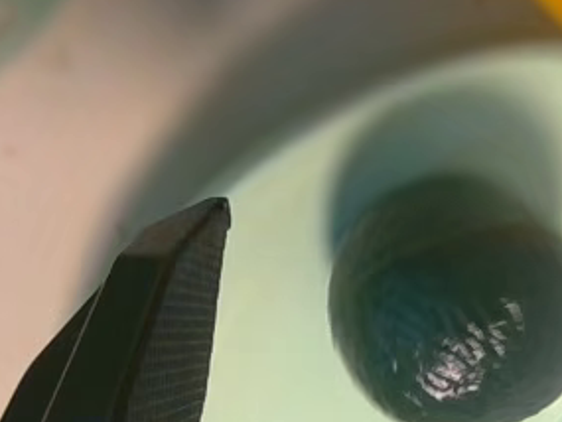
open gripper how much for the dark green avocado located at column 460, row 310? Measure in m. 0.062 m
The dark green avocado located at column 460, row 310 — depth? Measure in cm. 16.6 cm
